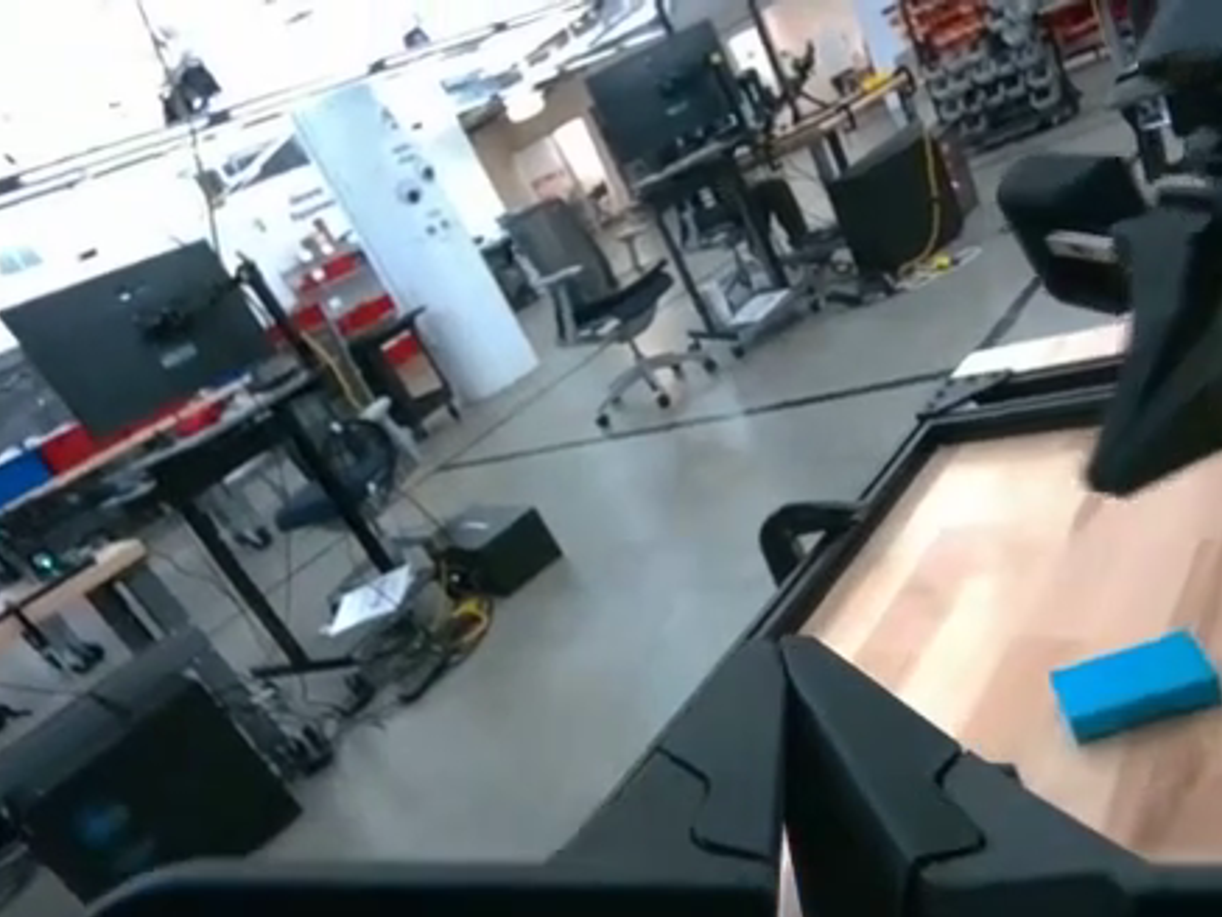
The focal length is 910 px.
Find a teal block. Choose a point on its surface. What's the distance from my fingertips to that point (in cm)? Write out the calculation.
Where the fingertips would meet: at (782, 670), depth ≈ 11.0 cm
Teal block: at (1136, 686), depth ≈ 38.2 cm
Forward = object depth − fingertip depth = 38.2 − 11.0 = 27.2 cm
Right of the fingertips ≈ 17.5 cm
Down from the fingertips ≈ 5.5 cm
Total distance = √(forward² + right² + down²) = √(27.2² + 17.5² + 5.5²) = 32.8 cm
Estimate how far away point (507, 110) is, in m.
5.373
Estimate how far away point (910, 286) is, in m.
4.553
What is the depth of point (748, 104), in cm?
458.9
